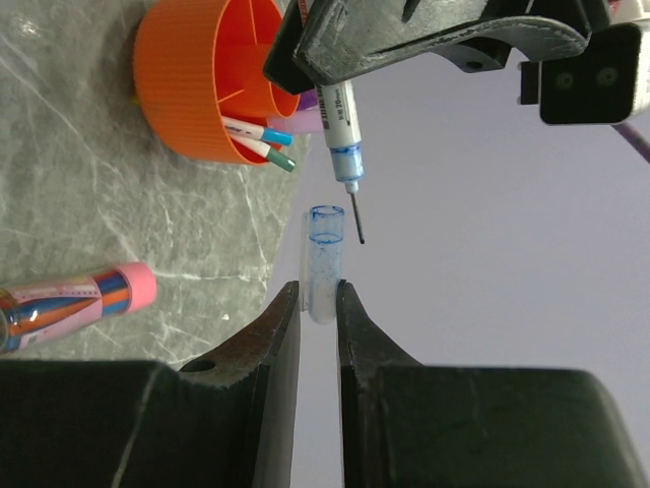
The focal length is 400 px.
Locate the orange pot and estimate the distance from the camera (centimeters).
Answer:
(184,71), 30.1 centimeters

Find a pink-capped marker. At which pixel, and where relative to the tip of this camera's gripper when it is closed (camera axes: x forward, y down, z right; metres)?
(82, 295), offset (0.142, 0.021, -0.178)

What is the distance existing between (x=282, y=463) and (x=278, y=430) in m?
0.014

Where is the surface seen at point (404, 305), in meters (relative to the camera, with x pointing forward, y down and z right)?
(0.569, 0.091, 0.102)

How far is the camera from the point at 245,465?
0.066 metres

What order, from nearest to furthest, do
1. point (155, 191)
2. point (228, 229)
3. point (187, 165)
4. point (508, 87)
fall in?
point (155, 191) → point (187, 165) → point (228, 229) → point (508, 87)

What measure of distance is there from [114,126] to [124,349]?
208mm

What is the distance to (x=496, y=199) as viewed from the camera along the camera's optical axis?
0.572 metres

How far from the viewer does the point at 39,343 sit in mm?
268

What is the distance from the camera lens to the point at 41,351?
1.013ft

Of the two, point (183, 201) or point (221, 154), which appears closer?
point (221, 154)

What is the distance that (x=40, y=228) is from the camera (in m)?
0.293

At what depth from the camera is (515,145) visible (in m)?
0.587

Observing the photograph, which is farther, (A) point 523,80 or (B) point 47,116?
(B) point 47,116

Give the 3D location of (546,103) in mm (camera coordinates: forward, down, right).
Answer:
(203, -71, 110)

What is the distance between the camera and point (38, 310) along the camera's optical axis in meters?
0.261

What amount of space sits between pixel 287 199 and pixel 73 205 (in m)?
0.358

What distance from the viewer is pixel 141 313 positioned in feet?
1.306

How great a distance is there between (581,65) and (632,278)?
423 millimetres
